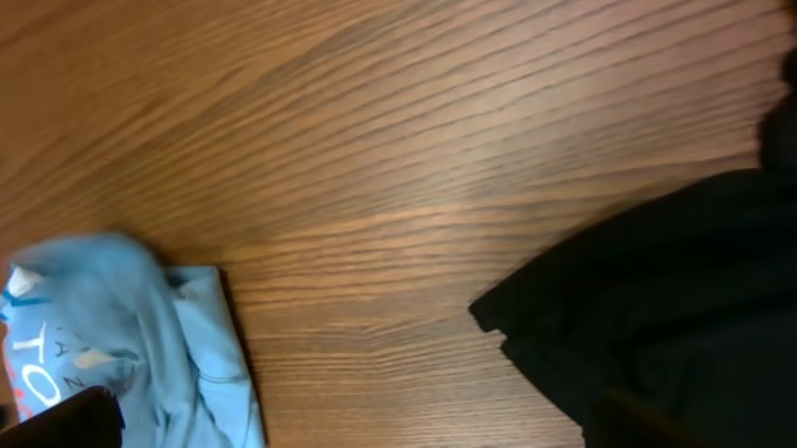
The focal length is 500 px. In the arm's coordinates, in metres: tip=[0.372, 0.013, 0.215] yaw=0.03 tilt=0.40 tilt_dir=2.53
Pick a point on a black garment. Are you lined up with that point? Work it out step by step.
Black garment: at (678, 309)
Spot straight below the gripper: (473, 225)
Gap right in the image ≈ 0.110 m
Gap up in the image ≈ -0.035 m
Image right, in the arm's axes = (cos(yaw), sin(yaw)) = (cos(0.03), sin(0.03)) = (1.000, 0.030)
Image up, in the arm's axes = (-sin(yaw), cos(yaw)) = (-0.030, 1.000)
Move = gap right × image right + gap up × image up = 0.110 × (1.000, 0.030) + (-0.035) × (-0.030, 1.000) = (0.111, -0.032) m
New position = tip + move = (0.372, 0.013) + (0.111, -0.032) = (0.483, -0.019) m
Distance to move = √(0.111² + (-0.032)²) = 0.116 m
Lined up (within 0.02 m)? 0.116 ≥ 0.02, so no
